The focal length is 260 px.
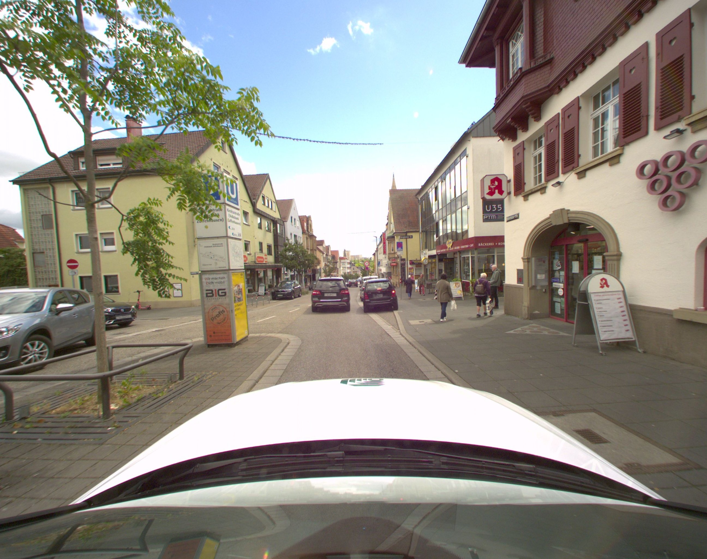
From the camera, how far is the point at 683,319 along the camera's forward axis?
13.3 feet

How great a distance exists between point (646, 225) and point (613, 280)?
105cm

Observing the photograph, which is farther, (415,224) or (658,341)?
(415,224)

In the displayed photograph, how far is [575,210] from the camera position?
238 inches

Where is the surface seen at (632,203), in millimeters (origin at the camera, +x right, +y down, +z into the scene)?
(5008, -1342, 4841)

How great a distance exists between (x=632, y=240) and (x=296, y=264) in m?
27.1

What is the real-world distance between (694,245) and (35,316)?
37.6 ft

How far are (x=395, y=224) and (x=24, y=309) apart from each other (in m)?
33.5

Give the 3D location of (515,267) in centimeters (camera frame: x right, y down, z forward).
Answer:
(515, -35, 870)

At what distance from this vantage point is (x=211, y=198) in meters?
3.56

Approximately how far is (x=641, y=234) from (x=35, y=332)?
11206mm

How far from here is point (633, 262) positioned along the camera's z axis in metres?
4.86

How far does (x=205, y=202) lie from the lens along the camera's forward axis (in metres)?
3.65

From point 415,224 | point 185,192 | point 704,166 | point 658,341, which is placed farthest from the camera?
point 415,224

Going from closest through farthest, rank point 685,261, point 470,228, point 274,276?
point 685,261, point 470,228, point 274,276

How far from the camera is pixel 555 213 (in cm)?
665

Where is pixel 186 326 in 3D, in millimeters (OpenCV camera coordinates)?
(-6407, 1797, 9884)

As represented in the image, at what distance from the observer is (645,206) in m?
4.63

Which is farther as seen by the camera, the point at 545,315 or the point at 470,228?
the point at 470,228

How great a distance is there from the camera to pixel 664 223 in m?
4.33

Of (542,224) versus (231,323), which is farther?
(542,224)

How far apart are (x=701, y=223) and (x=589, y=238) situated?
2568 millimetres

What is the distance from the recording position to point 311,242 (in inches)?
2194
